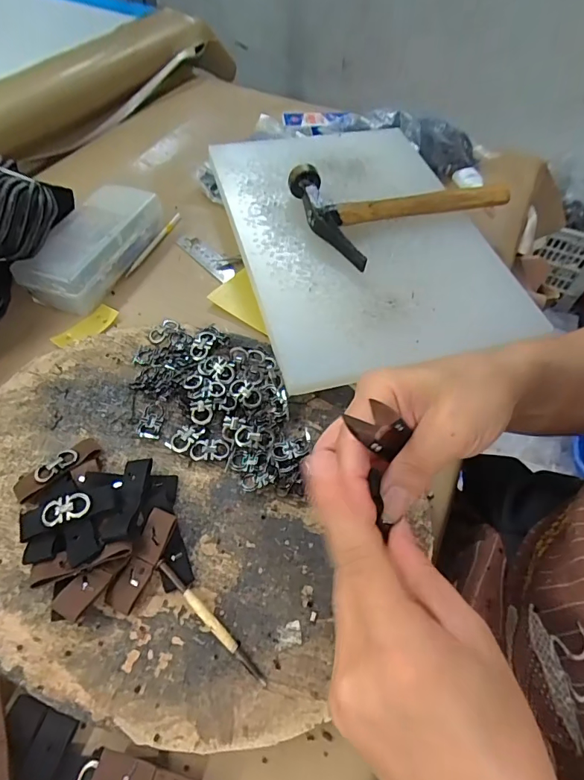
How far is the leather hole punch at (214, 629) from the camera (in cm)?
27.0
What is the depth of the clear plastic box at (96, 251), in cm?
46.9
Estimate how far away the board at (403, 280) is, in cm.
47.6
